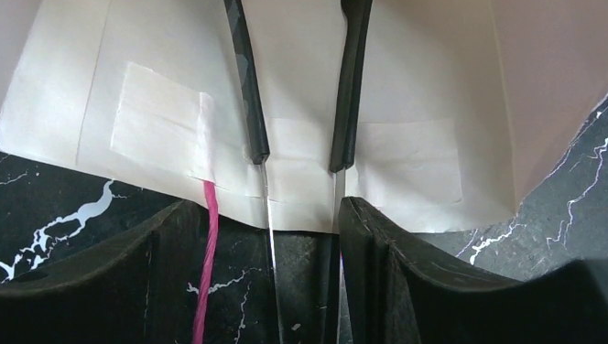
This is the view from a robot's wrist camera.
What depth does the camera see the spot at pixel 144,287 at? No need to be exact. Write numbers in words.
Nine centimetres
camera distance: the spot at pixel 154,333 less than the spot at pixel 518,301? (Y/N)
N
Please tell me the depth of the spot at pixel 461,78 as seen from the camera. No need to be exact. Write numbers in words.
Twenty centimetres
Depth of the spot at pixel 455,128 from the viewer? No need to be exact. Write numbers in words.
Nineteen centimetres
Depth reading at the spot at pixel 320,239? No need to be exact. Write numbers in words.
Eighteen centimetres
distance from camera to the spot at pixel 229,200? No need to be exact. Write numbers in words.
Eighteen centimetres
Calculate the distance from the spot at pixel 455,128 to the spot at pixel 461,78. No need to be exact. Write numbers in words.
Three centimetres
